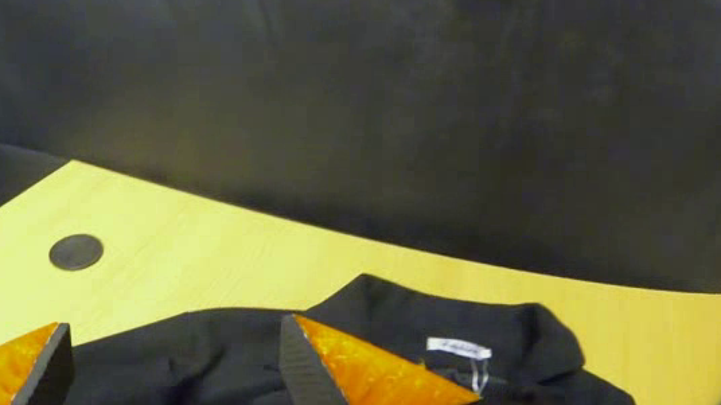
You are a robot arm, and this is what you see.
In this image, the depth of pixel column 34, row 11 is roughly 37.7cm.
The Euclidean distance from pixel column 431, row 236 to pixel column 265, row 144 measures 20.0cm.
The straight-line distance between pixel column 34, row 11 and pixel column 433, row 295 is 55.5cm.
The depth of pixel column 433, row 295 is 35.1cm.
